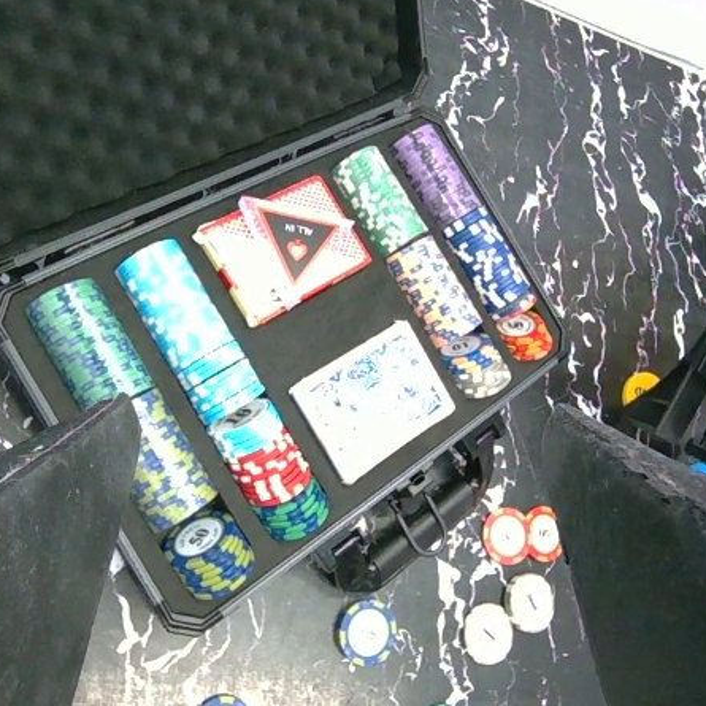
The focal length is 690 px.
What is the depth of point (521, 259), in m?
0.495
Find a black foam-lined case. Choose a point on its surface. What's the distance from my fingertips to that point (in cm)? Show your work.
Where the fingertips would meet: at (335, 413), depth ≈ 14.9 cm
Black foam-lined case: at (108, 86), depth ≈ 37.3 cm
Ahead = object depth - fingertip depth = 37.3 - 14.9 = 22.4 cm
Right of the fingertips ≈ -12.7 cm
Down from the fingertips ≈ -15.2 cm
Distance = √(ahead² + right² + down²) = √(22.4² + (-12.7)² + (-15.2)²) = 29.9 cm
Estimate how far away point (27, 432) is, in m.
0.390
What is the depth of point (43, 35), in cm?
34.5
